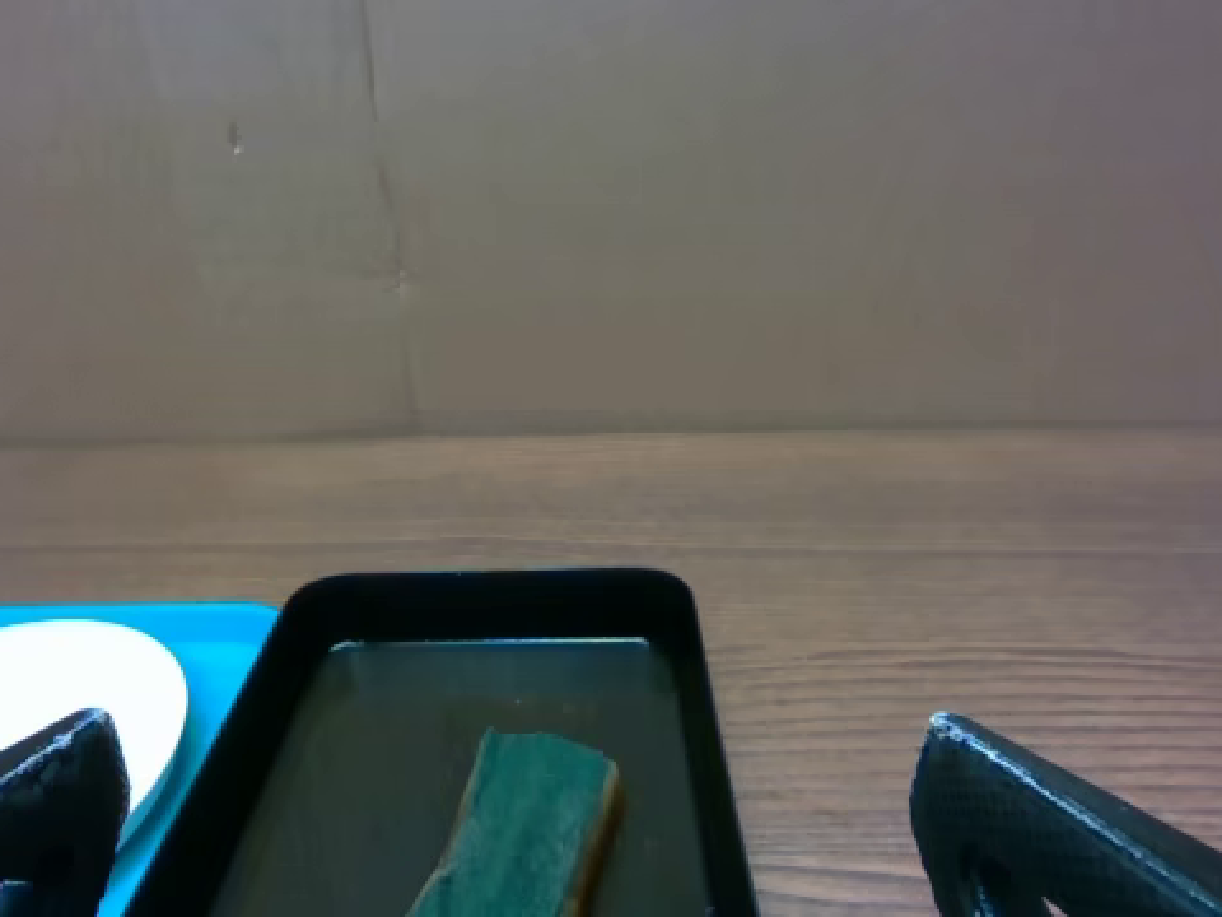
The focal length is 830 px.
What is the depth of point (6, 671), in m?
0.389
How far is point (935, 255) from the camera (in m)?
0.554
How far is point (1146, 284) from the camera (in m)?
0.546
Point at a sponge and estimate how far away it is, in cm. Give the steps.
Location: (523, 821)
Opposite edges: (460, 815), (593, 872)
Apparent size = √((593 − 460)² + (872 − 815)²) = 145 px
Actual size ≈ 4.8 cm
Depth = focal length × actual size ÷ apparent size = 830 × 4.8 ÷ 145 = 27.5 cm
